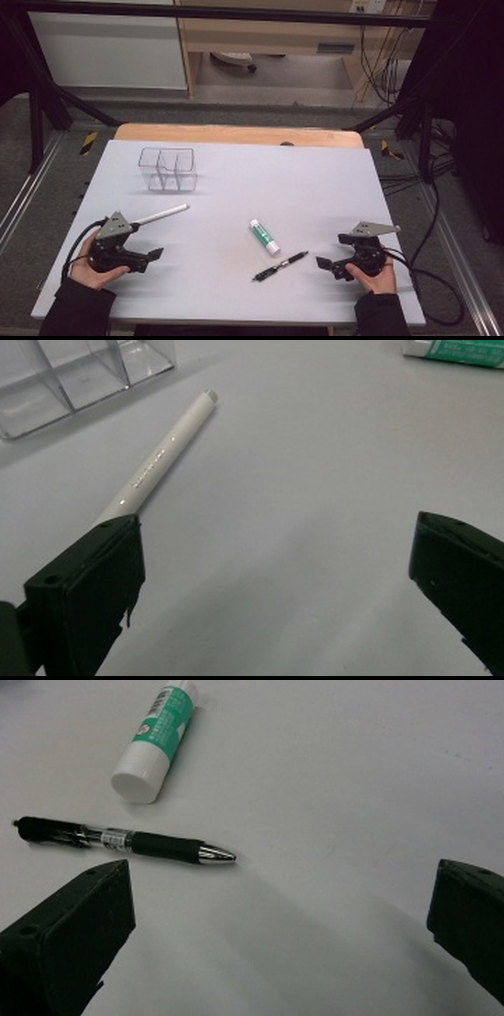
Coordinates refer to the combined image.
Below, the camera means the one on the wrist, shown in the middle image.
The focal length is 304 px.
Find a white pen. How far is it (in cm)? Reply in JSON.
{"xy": [158, 459], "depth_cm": 16.8}
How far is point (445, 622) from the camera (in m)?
0.130
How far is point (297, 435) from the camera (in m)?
0.192
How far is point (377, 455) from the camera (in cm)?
18.5
